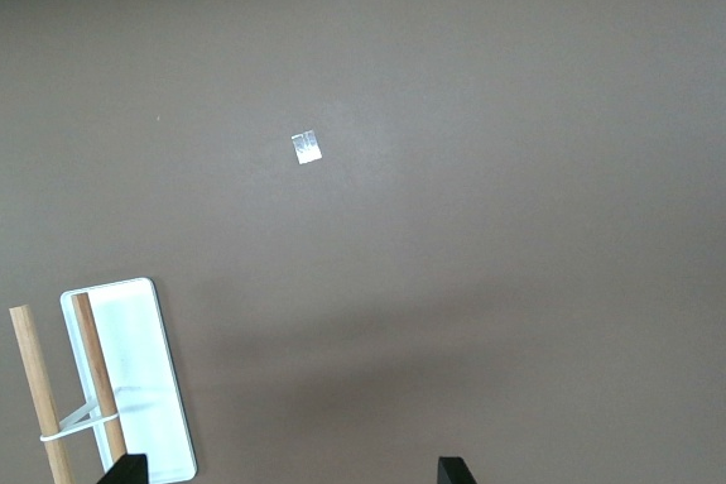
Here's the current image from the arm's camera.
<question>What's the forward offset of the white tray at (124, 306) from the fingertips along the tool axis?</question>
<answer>37.4 centimetres</answer>
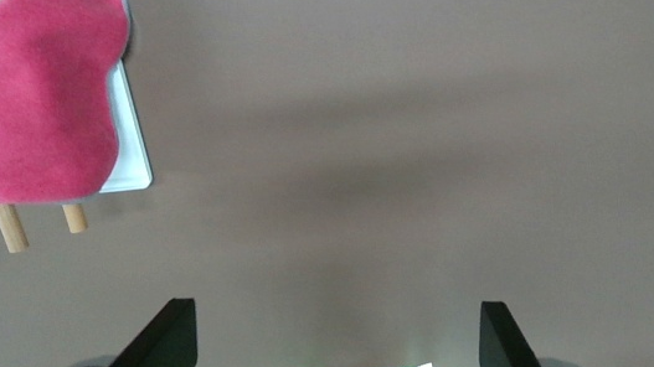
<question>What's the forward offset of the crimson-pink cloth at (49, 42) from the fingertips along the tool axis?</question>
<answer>25.6 centimetres</answer>
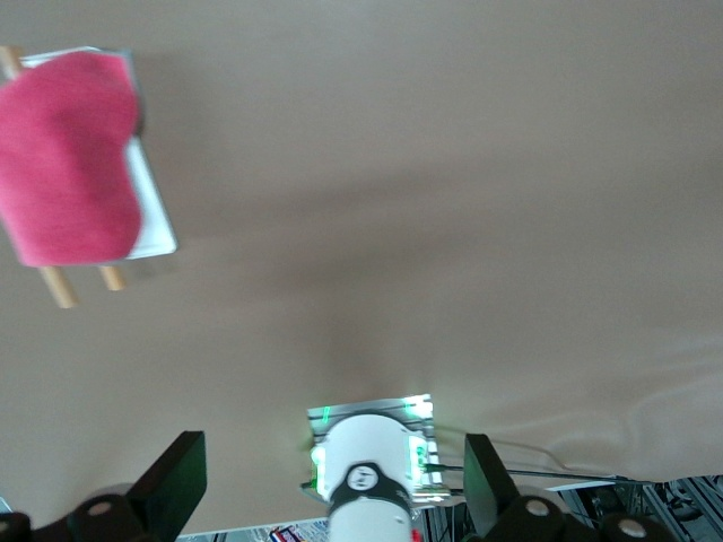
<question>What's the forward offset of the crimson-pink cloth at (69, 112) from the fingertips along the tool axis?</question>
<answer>26.0 centimetres</answer>
